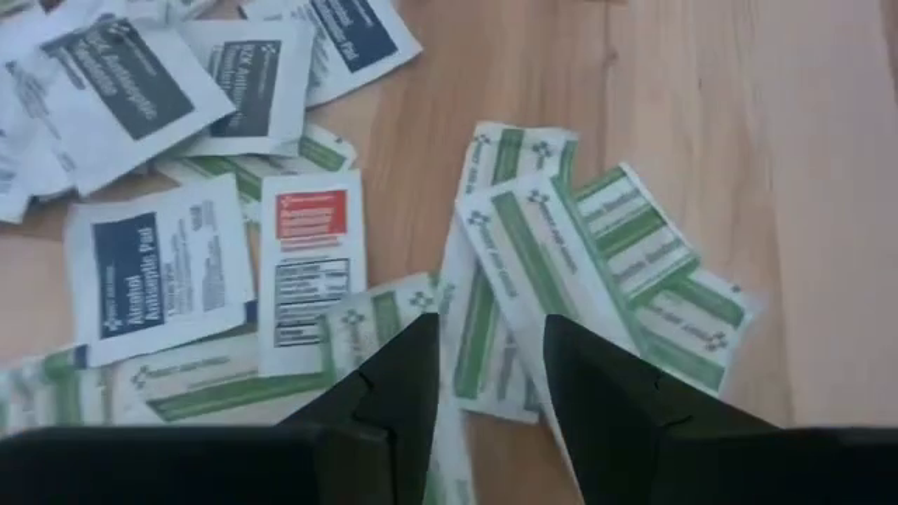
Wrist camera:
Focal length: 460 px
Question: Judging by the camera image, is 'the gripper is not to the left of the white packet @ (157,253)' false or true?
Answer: true

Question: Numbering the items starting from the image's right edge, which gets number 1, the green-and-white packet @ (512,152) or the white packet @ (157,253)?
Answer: the green-and-white packet

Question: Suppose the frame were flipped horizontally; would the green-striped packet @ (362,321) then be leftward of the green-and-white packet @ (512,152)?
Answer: no

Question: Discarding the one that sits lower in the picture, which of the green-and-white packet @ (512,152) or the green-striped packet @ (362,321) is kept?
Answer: the green-and-white packet

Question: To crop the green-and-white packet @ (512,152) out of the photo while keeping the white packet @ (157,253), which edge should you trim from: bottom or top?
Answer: top

